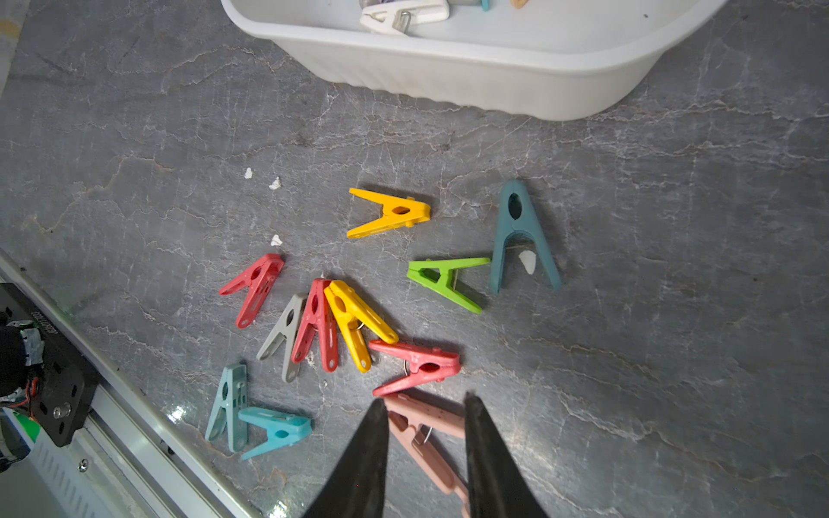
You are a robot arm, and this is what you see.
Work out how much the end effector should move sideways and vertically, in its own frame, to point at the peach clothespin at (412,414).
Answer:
left 0.5 centimeters; down 5.9 centimeters
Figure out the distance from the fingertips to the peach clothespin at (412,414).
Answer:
7.4 centimeters
